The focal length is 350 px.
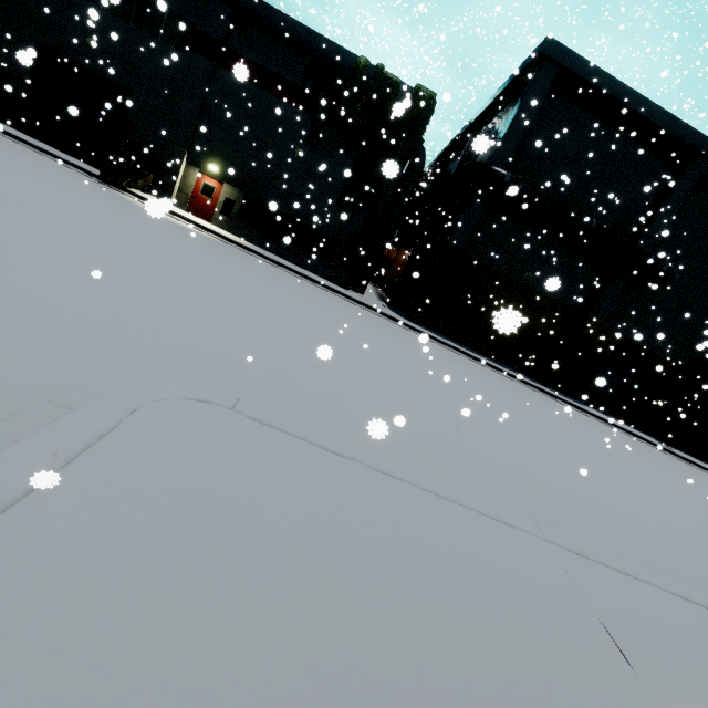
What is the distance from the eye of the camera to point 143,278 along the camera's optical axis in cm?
757

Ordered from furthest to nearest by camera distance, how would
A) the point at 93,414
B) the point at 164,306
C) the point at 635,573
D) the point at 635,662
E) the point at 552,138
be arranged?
the point at 552,138, the point at 164,306, the point at 635,573, the point at 635,662, the point at 93,414

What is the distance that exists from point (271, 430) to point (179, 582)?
6.47 ft

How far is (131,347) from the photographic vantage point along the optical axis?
15.7ft

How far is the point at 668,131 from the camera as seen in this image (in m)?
18.8

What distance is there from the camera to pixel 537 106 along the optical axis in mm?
18766

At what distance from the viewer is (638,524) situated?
25.0 feet

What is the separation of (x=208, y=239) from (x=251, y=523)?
54.0 feet

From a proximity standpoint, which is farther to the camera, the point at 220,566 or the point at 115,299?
the point at 115,299

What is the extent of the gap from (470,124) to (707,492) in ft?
92.3

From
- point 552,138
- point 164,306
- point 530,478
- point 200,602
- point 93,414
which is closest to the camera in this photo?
point 200,602

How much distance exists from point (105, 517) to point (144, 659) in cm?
90

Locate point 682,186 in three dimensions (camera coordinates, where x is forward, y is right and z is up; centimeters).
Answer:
(1992, 1846, 943)

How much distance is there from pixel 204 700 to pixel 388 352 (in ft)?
34.8

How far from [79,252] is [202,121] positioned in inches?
625

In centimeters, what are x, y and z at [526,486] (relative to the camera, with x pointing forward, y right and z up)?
(671, 326, -251)

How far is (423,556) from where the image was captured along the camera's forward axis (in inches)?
128

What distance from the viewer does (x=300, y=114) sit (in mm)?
18906

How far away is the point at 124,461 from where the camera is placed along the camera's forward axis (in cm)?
271

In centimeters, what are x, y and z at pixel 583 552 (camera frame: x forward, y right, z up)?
(469, 304, -263)

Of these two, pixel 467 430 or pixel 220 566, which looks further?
pixel 467 430

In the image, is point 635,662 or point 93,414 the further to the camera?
point 635,662

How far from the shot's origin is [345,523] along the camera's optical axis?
319cm
